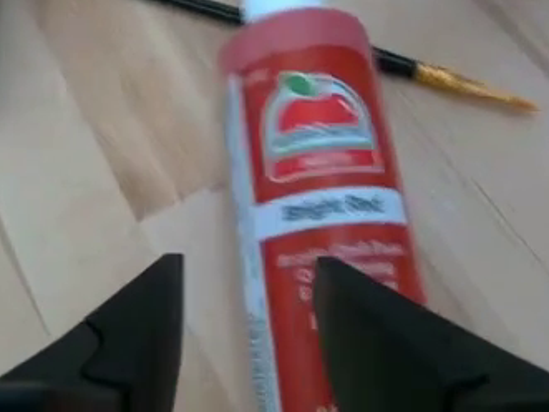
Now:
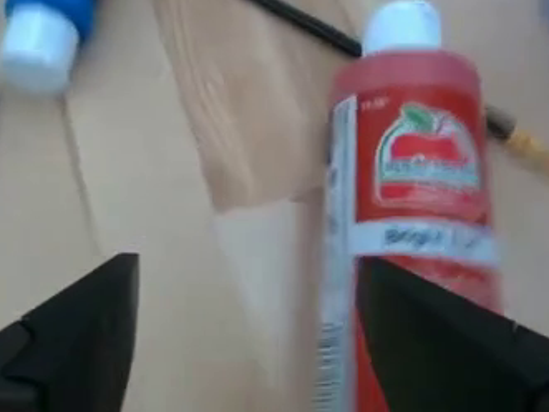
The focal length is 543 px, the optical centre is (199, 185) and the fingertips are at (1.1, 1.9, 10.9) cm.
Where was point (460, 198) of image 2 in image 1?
[356, 159]
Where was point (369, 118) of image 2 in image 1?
[252, 95]
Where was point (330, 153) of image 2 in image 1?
[228, 137]
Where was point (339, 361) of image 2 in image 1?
[267, 354]
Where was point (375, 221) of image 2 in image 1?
[275, 201]
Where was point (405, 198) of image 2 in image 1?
[301, 171]
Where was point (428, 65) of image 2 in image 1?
[301, 27]
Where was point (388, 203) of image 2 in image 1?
[285, 179]
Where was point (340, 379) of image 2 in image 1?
[271, 371]
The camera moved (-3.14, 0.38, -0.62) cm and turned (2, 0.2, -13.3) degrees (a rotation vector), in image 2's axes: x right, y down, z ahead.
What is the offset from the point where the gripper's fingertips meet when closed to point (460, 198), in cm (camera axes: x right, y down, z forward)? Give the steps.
Match in image 1: (356, 159)
Lens distortion: small
Without the rotation = (356, 159) rotated by (-2, -0.2, 13.3) degrees = (354, 214)
Parallax in x = 354 - 460 = -106 px
Pixels from centre = 354 - 199 = 155 px
Depth = (focal length * move right - pixels from centre * move ahead) / parallax = (543 * (-3.14) - 155 * (-0.62)) / (-106) = (-1705.02 - (-96.1)) / (-106) = -1608.92 / (-106) = 15.2 cm
Right of the camera = (x - centre x) * depth / focal length = (460 - 199) * 15.2 / 543 = 7.3 cm
Down from the camera = (y - centre y) * depth / focal length = (198 - 185) * 15.2 / 543 = 0.4 cm
From the fingertips = (right, down, depth) - fingertips = (7.3, 0.4, 15.2) - (1.1, 1.9, 10.9) = (6.2, -1.5, 4.3) cm
If I closed now, would that point be between the fingertips? no
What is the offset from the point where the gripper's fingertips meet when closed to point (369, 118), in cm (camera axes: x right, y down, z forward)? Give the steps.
Match in image 1: (252, 95)
Lens distortion: small
Without the rotation = (252, 95) rotated by (-2, -0.2, 13.3) degrees = (267, 129)
Parallax in x = 267 - 369 = -102 px
Pixels from centre = 267 - 199 = 68 px
Depth = (focal length * move right - pixels from centre * move ahead) / parallax = (543 * (-3.14) - 68 * (-0.62)) / (-102) = (-1705.02 - (-42.16)) / (-102) = -1662.86 / (-102) = 16.3 cm
Right of the camera = (x - centre x) * depth / focal length = (369 - 199) * 16.3 / 543 = 5.1 cm
Down from the camera = (y - centre y) * depth / focal length = (118 - 185) * 16.3 / 543 = -2.0 cm
From the fingertips = (right, down, depth) - fingertips = (5.1, -2.0, 16.3) - (1.1, 1.9, 10.9) = (4.0, -3.9, 5.4) cm
If I closed now, would that point be between the fingertips? no
